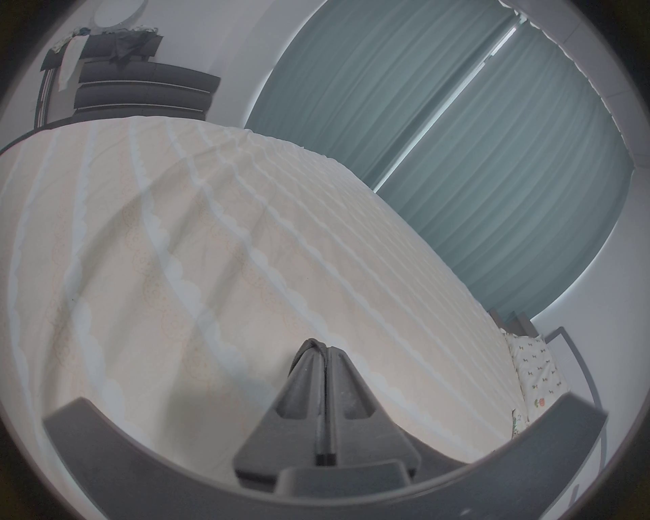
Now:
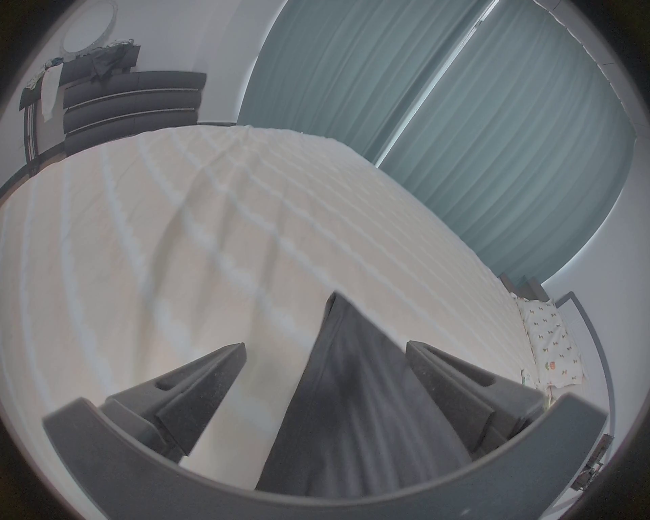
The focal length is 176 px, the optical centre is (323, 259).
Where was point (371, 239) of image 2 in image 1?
[363, 264]
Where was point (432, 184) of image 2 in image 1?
[428, 215]
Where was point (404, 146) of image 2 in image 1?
[403, 174]
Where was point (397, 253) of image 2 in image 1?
[391, 282]
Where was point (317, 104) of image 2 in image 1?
[323, 124]
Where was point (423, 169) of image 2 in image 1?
[420, 199]
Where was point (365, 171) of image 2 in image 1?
[362, 194]
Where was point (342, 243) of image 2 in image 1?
[329, 265]
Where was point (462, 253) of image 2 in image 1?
[456, 287]
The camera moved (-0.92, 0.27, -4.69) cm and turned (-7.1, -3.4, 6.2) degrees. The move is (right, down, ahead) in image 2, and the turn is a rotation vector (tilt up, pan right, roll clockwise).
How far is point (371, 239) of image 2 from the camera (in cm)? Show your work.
Match in image 1: (363, 264)
Lens distortion: small
With the camera's turn undone = (363, 264) rotated by (7.1, 3.4, -6.2) degrees = (374, 237)
Disparity in x = 374 - 371 = 3 px, too small to triangulate
Estimated depth ~ 32.4 cm
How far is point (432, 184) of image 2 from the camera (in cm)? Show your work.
Match in image 1: (428, 215)
Lens distortion: too large to triangulate
Estimated depth ~ 109.0 cm
